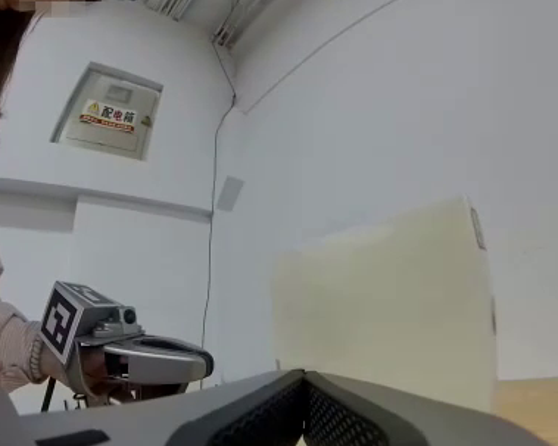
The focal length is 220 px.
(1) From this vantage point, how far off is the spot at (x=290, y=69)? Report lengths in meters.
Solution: about 1.010m
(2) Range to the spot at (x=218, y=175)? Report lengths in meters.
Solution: about 1.174m
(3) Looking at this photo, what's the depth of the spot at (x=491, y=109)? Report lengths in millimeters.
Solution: about 397mm
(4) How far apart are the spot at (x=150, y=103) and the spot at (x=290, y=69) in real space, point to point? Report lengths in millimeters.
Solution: about 744mm
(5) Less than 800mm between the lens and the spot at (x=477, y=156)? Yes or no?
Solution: yes
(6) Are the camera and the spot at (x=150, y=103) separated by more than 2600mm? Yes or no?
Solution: no
